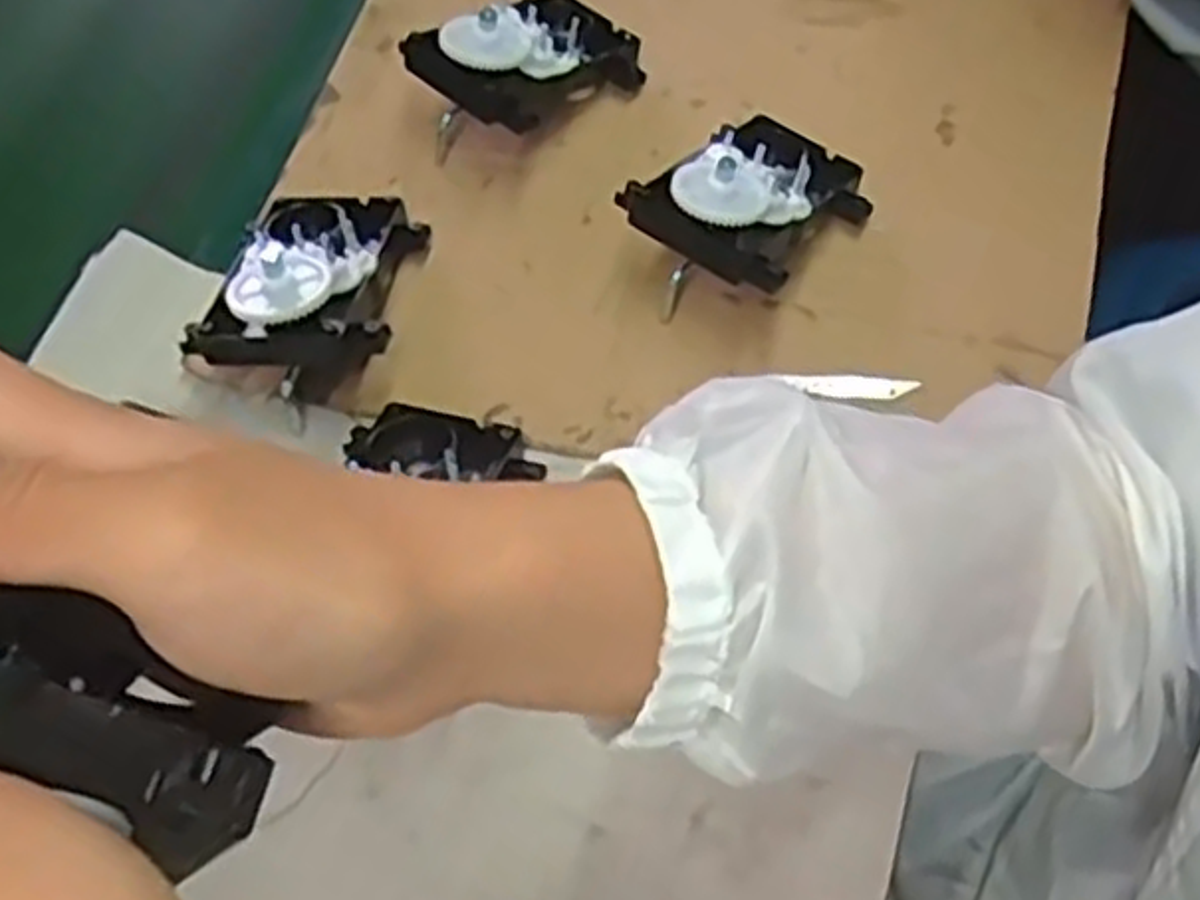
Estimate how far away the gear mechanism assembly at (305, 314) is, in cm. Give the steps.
Edge pixels: (387, 197), (300, 406)
True size: about 9.8 cm
Size in pixels = sqrt((387 - 300)^2 + (406 - 197)^2) = 226 px
Focal length: about 1220 px
Distance from the camera = focal length * true size / size in pixels = 1220 * 9.8 / 226 = 52.9 cm
